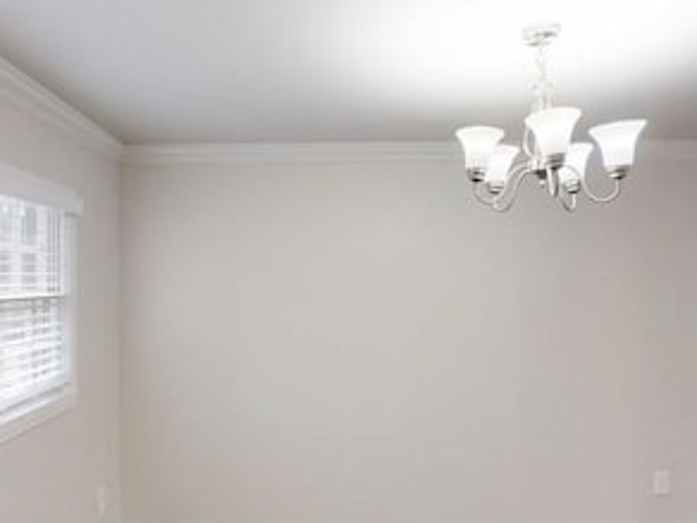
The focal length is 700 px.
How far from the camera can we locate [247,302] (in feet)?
13.6

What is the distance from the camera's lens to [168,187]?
415cm

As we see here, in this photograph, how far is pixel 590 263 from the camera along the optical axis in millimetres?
4251

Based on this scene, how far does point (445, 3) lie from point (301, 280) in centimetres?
236

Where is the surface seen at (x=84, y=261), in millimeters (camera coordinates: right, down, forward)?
(-1352, 1, 3508)

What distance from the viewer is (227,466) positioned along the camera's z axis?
13.5 ft

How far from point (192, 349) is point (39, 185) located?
1.56m

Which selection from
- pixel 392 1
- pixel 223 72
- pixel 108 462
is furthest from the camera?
pixel 108 462

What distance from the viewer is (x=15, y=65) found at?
101 inches

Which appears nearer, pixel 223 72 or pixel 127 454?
pixel 223 72

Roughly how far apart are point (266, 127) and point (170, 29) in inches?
57.9

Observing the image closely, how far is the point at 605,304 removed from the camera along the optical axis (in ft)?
13.9

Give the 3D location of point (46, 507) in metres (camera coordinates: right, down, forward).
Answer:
(-1.32, 1.07, 2.96)

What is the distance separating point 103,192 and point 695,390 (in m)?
3.62

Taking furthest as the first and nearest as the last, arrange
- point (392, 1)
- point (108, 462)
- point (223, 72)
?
point (108, 462) > point (223, 72) > point (392, 1)

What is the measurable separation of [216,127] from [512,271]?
1.92m

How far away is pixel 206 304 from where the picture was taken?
4.15 meters

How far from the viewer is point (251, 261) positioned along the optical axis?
13.6ft

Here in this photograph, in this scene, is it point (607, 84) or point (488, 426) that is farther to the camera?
point (488, 426)

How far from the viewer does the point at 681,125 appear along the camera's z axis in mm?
3803

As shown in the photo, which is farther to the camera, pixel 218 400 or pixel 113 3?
pixel 218 400

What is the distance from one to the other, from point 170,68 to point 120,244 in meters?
1.75

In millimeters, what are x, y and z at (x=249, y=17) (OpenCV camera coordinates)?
(-304, -734, 2119)
